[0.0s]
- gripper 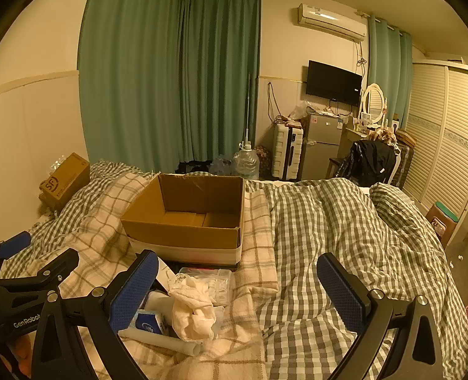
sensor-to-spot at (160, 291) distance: 28.0 cm
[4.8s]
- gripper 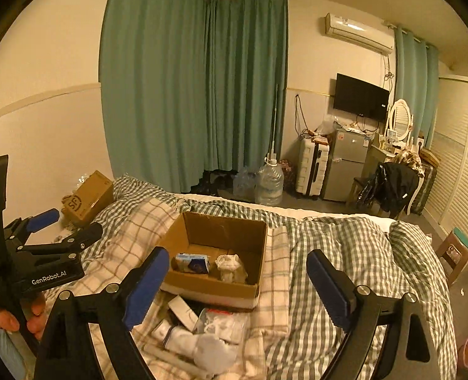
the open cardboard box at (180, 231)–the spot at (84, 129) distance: 66.1 cm
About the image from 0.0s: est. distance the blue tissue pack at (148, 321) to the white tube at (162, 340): 3.5 cm
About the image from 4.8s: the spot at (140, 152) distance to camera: 117.3 cm
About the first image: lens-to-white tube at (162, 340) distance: 19.7 cm
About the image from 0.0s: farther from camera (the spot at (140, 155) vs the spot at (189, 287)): The spot at (140, 155)
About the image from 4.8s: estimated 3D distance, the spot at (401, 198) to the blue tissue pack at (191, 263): 141.0 cm
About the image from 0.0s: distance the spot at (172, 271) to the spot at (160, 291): 4.7 cm
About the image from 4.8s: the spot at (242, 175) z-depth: 203.4 cm
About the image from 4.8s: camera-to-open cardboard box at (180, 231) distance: 46.5 cm
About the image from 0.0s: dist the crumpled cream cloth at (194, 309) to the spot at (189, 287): 3.2 cm
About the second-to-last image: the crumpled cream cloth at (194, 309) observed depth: 20.1 cm
